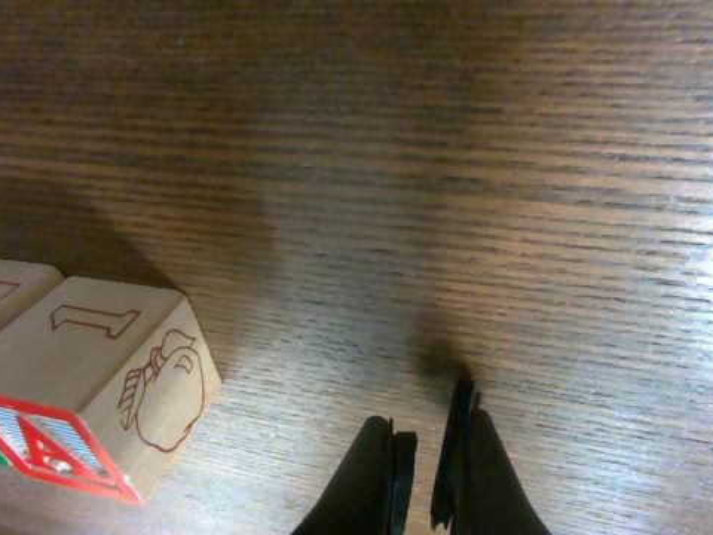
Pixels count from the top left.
closest to lens, the spot at pixel (565, 306) or the spot at pixel (253, 338) ... the spot at pixel (565, 306)
closest to lens, the spot at pixel (364, 46) or the spot at pixel (519, 459) ... the spot at pixel (364, 46)
estimated depth of the spot at pixel (37, 375) ... 87 millimetres
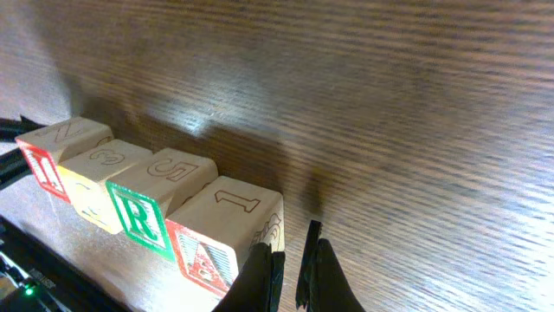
closest to lens, the spot at pixel (64, 282) or the spot at pixel (95, 209) ... the spot at pixel (95, 209)
closest to lens, the spot at pixel (227, 33) or the spot at pixel (106, 20) ... the spot at pixel (227, 33)
estimated depth of the spot at pixel (290, 173) ... 100 millimetres
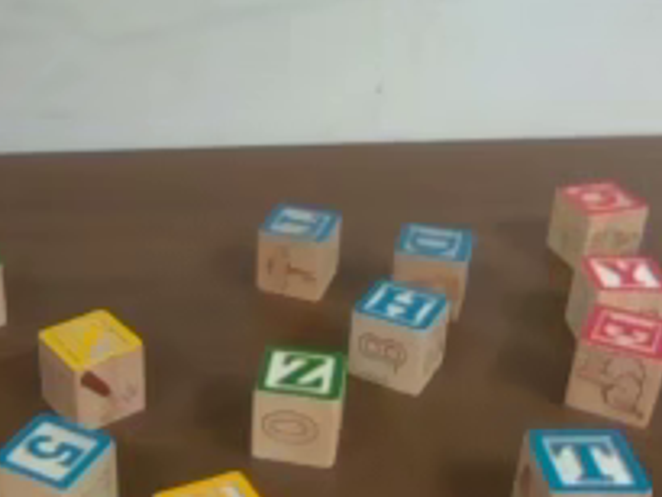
closest to lens, the spot at pixel (544, 453) or the spot at pixel (353, 8) ... the spot at pixel (544, 453)
closest to lens, the spot at pixel (628, 208) or the spot at pixel (495, 127) ... the spot at pixel (628, 208)
estimated depth of the spot at pixel (159, 466) ... 368 millimetres
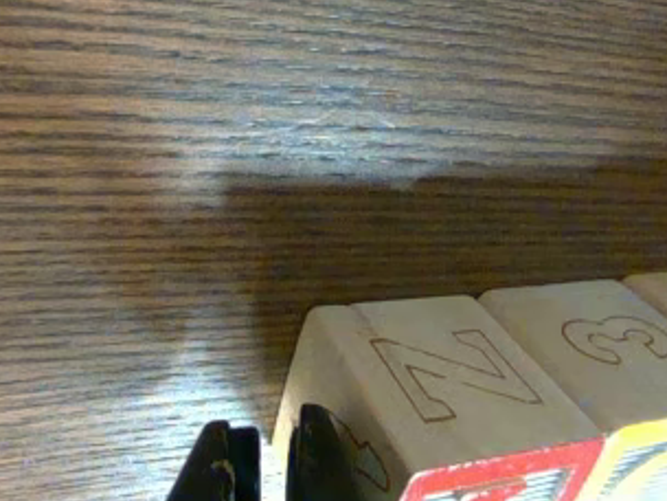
closest to lens, the spot at pixel (632, 365) or the spot at pixel (73, 42) ... the spot at pixel (73, 42)
estimated depth of the spot at pixel (288, 282) ... 101 millimetres
